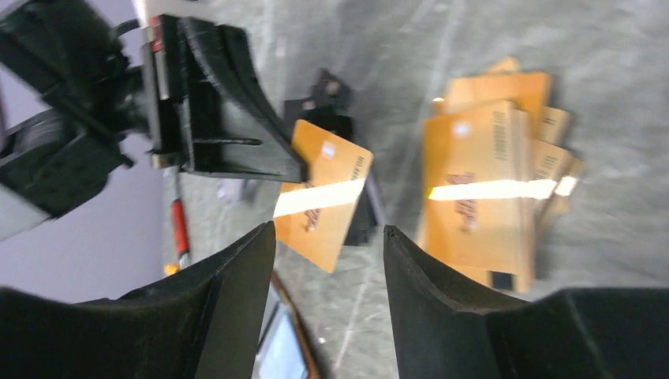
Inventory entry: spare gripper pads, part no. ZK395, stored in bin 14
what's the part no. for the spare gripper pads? Part no. ZK395
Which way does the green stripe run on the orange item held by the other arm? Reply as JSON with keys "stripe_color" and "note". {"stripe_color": "white", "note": "The stripe isn't green, it's white, and it runs across the item from side to side."}
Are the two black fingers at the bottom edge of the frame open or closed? They're open, with a clear gap between the tips.
Tell the distance of the fingers tips to the single orange card located at (323, 201). [cm] Leave out the unit. 5.9
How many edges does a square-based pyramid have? A square-based pyramid has eight edges.
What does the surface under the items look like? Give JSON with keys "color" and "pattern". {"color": "grey", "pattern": "mottled, with lighter streaks"}
